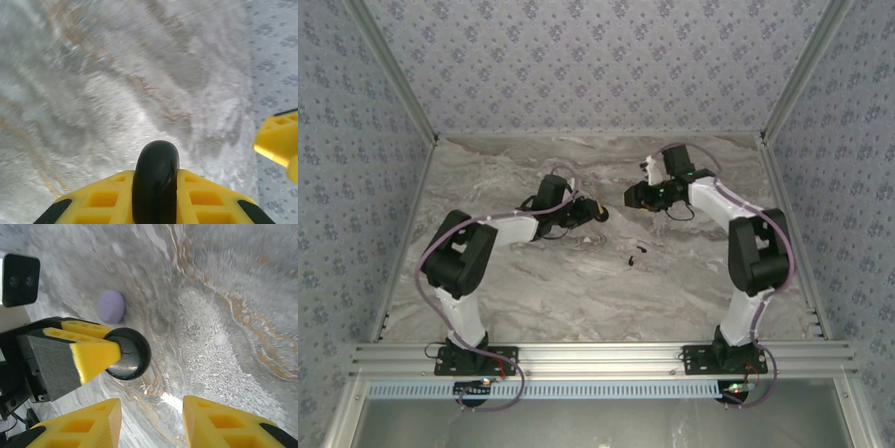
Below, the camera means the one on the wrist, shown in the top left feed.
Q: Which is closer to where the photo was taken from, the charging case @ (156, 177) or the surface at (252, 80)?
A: the charging case @ (156, 177)
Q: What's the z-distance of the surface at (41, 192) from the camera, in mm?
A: approx. 113 mm
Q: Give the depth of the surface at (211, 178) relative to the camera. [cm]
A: approx. 30.4 cm
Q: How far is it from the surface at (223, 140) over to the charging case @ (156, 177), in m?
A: approx. 0.306 m
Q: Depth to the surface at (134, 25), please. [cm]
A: approx. 18.0 cm
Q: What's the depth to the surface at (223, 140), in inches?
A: approx. 13.8 in
